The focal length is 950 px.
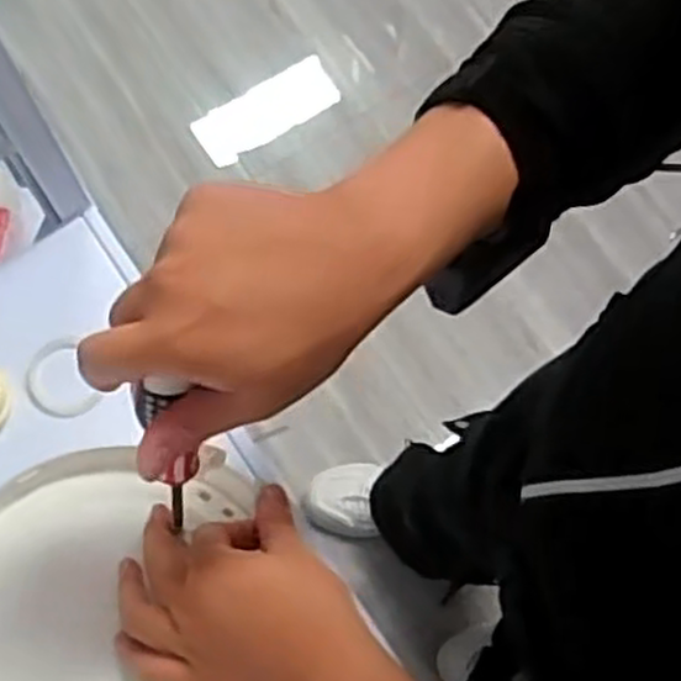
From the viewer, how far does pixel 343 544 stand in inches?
61.51

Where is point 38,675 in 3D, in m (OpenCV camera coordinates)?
(-0.167, 0.185, 0.516)

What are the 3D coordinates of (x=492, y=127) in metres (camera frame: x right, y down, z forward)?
(0.065, -0.091, 0.412)

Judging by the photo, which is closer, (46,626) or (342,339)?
(342,339)

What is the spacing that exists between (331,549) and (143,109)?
38.36 inches

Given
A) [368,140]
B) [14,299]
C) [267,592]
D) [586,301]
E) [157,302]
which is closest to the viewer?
[157,302]

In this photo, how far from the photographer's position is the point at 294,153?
185.0cm

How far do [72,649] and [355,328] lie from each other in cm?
27.1

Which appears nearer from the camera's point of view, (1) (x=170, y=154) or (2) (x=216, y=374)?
(2) (x=216, y=374)

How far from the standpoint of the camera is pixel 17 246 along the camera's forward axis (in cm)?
142.0

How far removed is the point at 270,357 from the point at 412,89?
1.617 meters

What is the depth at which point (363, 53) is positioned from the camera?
189.4cm

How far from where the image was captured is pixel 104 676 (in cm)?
52.3

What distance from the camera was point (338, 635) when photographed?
18.37 inches

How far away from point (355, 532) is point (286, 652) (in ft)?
3.596

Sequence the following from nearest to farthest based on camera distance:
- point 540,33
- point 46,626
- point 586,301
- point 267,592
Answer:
1. point 540,33
2. point 267,592
3. point 46,626
4. point 586,301

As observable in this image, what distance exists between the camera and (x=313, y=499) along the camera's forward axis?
4.936 feet

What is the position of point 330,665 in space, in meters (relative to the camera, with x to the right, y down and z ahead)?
(-0.005, 0.158, 0.455)

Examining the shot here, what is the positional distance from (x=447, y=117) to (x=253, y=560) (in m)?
0.245

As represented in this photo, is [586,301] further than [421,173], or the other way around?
[586,301]

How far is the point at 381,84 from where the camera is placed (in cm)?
189.1

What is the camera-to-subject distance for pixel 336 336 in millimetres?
392

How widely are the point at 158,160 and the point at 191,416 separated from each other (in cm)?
162.0
